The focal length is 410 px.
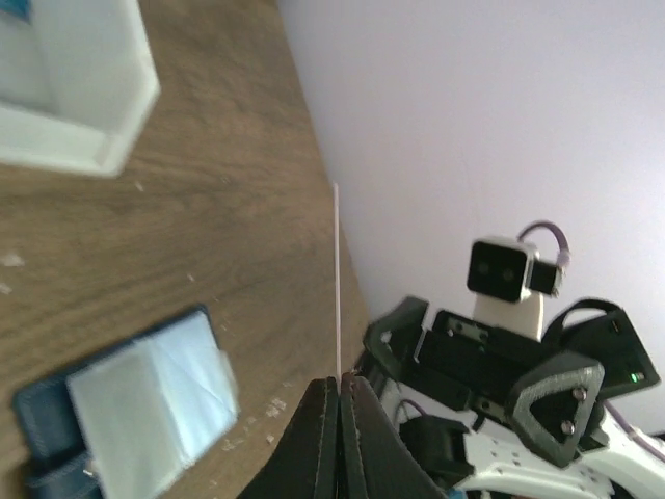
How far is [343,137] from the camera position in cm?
78.2

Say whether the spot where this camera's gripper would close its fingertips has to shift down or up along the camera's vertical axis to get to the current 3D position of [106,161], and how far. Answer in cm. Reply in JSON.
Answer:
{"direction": "up", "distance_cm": 9.1}

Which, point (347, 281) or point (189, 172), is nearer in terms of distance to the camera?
point (189, 172)

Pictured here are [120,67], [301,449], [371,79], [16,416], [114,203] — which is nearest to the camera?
[301,449]

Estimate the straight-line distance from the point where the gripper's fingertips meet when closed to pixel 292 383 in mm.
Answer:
393

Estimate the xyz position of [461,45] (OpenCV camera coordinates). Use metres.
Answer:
(0.215, -0.357, 0.694)

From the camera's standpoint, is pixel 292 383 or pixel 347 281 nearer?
pixel 292 383

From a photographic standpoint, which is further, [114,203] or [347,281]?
[347,281]

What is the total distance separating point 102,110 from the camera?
24.3 centimetres

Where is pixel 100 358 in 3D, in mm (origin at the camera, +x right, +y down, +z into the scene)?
(-149, 66, 254)

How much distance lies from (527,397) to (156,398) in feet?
0.76

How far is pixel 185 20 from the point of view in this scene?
1.444 ft

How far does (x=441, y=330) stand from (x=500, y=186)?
48.0cm

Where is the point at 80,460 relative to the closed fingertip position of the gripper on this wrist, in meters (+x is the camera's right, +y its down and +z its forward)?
(-0.137, 0.076, 0.120)

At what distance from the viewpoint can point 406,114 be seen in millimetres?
742

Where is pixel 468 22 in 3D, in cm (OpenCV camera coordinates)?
(22.3, -39.2, 68.5)

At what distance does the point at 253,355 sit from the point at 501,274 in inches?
9.89

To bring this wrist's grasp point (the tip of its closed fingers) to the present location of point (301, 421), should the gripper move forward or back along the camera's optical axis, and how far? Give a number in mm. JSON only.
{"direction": "back", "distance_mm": 25}

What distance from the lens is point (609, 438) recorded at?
388 millimetres

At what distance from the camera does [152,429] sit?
26.5 cm

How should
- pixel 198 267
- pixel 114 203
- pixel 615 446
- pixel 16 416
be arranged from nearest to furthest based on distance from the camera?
pixel 16 416 < pixel 114 203 < pixel 198 267 < pixel 615 446

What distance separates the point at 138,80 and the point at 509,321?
29.4 centimetres

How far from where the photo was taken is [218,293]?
0.38m

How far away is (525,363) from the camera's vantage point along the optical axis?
269 mm

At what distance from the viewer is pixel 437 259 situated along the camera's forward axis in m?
0.77

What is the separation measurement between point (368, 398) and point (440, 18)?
77.6 cm

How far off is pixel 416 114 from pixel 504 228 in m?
0.26
